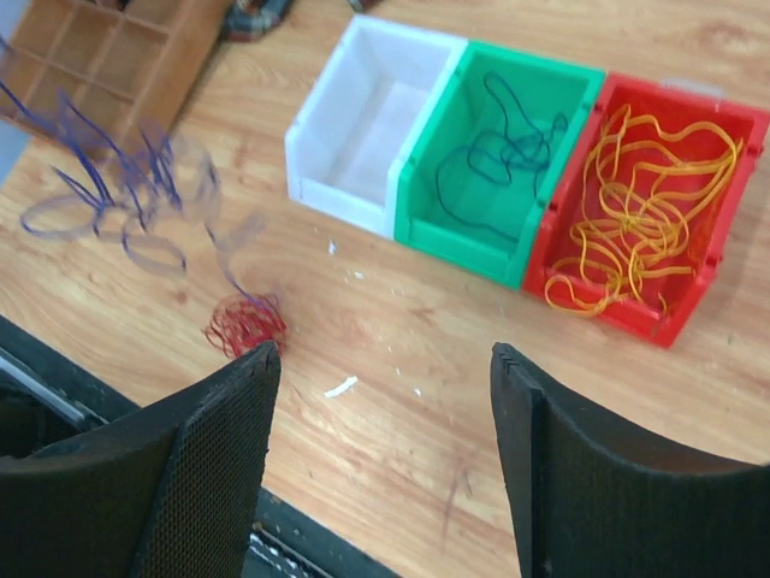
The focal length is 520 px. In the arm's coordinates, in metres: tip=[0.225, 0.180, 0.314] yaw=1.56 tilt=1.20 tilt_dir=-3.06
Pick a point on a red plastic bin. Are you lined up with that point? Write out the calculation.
Red plastic bin: at (679, 107)
Spot straight below the gripper: (490, 421)
Gap right in the image ≈ 0.163 m
Gap up in the image ≈ 0.224 m
Image right, in the arm's axes = (cos(yaw), sin(yaw)) = (cos(1.56), sin(1.56)) = (0.011, 1.000)
Image up, in the arm's axes = (-sin(yaw), cos(yaw)) = (-1.000, 0.011)
Move = gap right * image right + gap up * image up = 0.163 * (0.011, 1.000) + 0.224 * (-1.000, 0.011) = (-0.222, 0.165) m
New position = tip + move = (0.225, 0.180) + (-0.222, 0.165) = (0.003, 0.345) m
Length of the move = sqrt((-0.222)^2 + 0.165^2) = 0.277 m
Lined up (within 0.02 m)? 0.277 >= 0.02, so no
